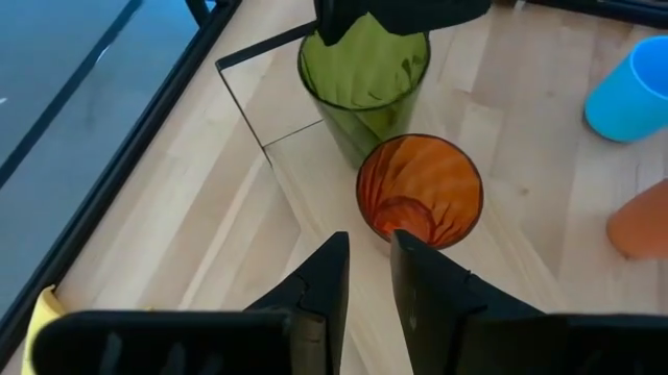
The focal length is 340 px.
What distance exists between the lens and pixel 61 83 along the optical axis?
164.4 cm

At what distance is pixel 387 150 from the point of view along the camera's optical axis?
26.6 centimetres

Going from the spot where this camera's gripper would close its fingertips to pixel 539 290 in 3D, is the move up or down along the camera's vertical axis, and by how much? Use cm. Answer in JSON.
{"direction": "down", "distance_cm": 7.6}

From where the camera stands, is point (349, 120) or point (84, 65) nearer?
point (349, 120)

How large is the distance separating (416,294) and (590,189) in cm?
42.2

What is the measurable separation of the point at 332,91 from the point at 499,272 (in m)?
0.235

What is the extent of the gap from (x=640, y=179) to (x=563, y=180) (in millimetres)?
89

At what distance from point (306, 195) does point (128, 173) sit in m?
0.249

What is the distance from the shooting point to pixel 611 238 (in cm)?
36.7

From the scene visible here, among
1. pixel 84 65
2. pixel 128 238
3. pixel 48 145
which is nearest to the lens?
pixel 128 238

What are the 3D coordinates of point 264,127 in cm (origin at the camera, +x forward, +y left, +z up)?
(45.1, 9.7, 8.5)

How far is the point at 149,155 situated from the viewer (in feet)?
1.464

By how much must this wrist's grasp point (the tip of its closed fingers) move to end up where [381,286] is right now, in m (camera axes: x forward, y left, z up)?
(0.219, -0.033, -0.074)

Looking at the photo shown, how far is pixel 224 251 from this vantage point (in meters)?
0.392

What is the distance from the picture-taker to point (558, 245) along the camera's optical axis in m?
0.370

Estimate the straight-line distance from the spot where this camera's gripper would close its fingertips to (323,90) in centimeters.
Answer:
18.6

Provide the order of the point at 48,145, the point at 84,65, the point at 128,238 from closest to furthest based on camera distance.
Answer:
the point at 128,238
the point at 48,145
the point at 84,65

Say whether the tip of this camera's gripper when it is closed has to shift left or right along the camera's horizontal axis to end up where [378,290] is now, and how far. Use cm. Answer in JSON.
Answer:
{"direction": "right", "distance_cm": 3.0}

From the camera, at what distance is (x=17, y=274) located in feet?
4.300

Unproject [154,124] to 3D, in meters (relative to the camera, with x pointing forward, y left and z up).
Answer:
(0.456, 0.247, 0.091)

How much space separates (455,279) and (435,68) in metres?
0.456

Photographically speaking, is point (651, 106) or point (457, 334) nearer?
point (457, 334)

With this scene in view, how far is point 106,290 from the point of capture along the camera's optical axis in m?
0.384

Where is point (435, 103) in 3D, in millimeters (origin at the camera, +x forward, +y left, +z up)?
(447, -131, 116)

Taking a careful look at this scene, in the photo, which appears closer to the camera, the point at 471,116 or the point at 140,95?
the point at 471,116

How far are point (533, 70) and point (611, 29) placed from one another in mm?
140

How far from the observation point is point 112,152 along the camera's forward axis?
1.486 metres
